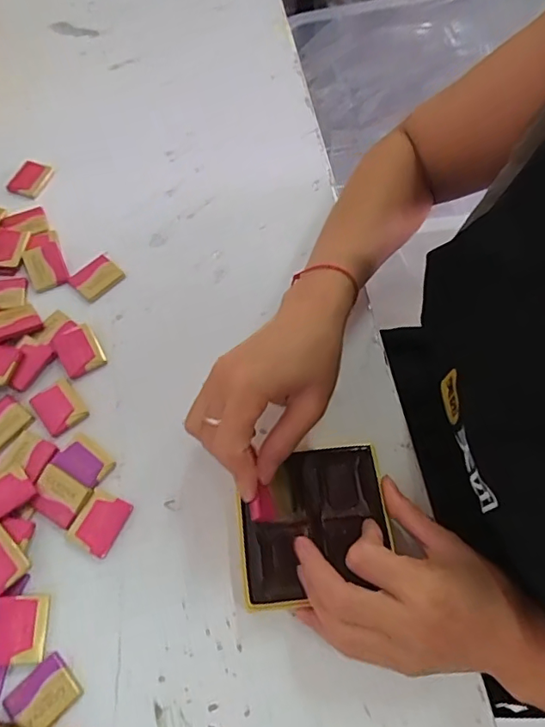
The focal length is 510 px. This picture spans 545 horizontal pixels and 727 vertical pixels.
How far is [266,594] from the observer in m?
0.314

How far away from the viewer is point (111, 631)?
33.1cm

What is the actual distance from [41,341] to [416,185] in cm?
33.1

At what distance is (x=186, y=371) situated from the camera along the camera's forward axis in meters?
0.413

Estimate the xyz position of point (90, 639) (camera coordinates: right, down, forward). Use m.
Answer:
(-0.117, 0.178, 0.328)

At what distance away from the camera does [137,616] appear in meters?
0.335

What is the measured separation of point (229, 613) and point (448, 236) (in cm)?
47.7

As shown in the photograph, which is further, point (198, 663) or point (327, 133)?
point (327, 133)

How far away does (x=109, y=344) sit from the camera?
0.421 m

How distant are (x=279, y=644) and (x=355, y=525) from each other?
8.9cm

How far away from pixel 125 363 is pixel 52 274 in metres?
0.110

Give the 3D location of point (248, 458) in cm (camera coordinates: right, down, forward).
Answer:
(-1.4, 5.6, 29.8)

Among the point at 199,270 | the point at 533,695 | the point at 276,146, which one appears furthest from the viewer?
the point at 276,146

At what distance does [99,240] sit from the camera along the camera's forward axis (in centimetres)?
46.5

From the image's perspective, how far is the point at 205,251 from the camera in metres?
0.467

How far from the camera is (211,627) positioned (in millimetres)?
330

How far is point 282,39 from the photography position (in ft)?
1.959

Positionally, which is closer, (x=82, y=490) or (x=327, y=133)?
(x=82, y=490)

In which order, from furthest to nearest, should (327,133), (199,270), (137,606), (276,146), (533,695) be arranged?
1. (327,133)
2. (276,146)
3. (199,270)
4. (137,606)
5. (533,695)

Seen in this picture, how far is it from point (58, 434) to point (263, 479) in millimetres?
173

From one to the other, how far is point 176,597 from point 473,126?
0.400 m

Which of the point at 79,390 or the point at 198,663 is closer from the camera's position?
the point at 198,663

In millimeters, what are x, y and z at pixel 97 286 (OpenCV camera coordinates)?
(-152, -67, 443)
